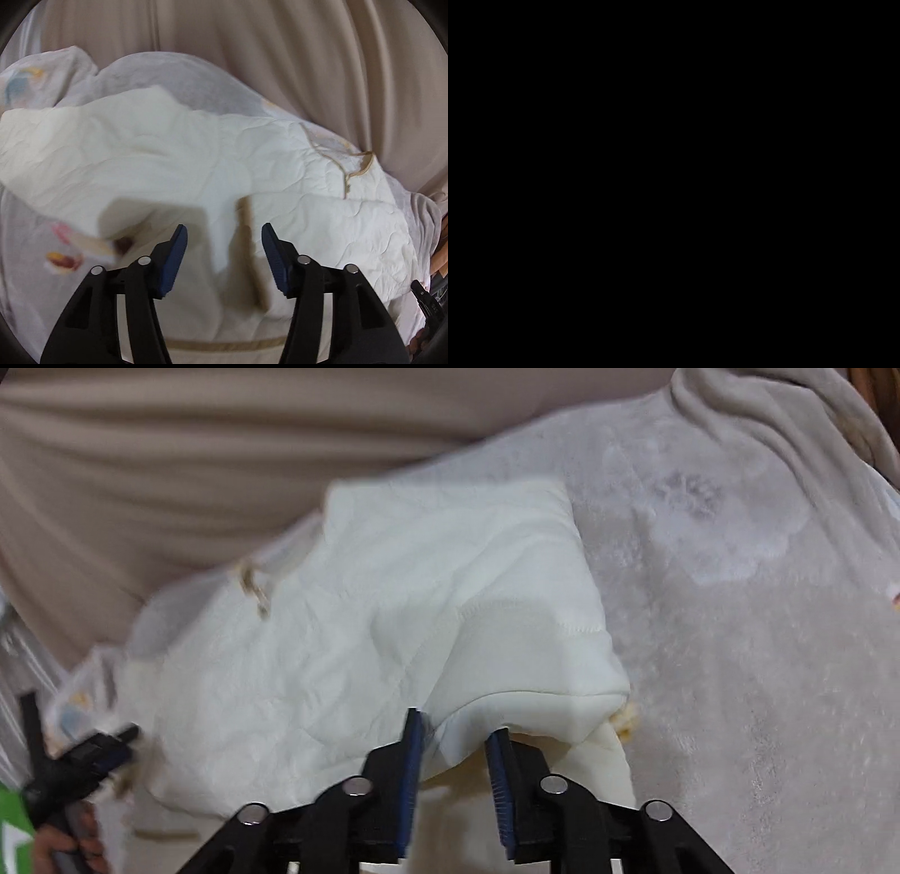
**camera to the cream quilted jacket at (x=196, y=145) distance pls
(Unit: centimetres) Reply in plain English.**
Maybe 20.4 cm.

**Estimate the distance between the camera and the beige curtain at (x=280, y=56). (Unit: centimetres) Reply in plain English.**
Looks like 24.3 cm.

**For this image, determine the depth of the spot at pixel (x=275, y=57). (Unit: centimetres) Reply in plain English.**
Looks like 24.8 cm.

**Find the distance between the spot at pixel (x=258, y=249) and the camera. (Unit: centimetres) Reply in plain English.**
Approximately 15.2 cm.

**how far away is the spot at pixel (x=341, y=275) from the camera in this shot
(Unit: centimetres) Reply in plain English.**
6.2 cm, roughly.

**the depth at the spot at pixel (x=84, y=136)? (Unit: centimetres) Reply in plain English.**
The camera is 18.5 cm from the spot at pixel (x=84, y=136).

**Work out how far the beige curtain at (x=280, y=56) is from the cream quilted jacket at (x=196, y=145). (Unit: centimetres) Reply in plain English.**
Just about 23.6 cm.

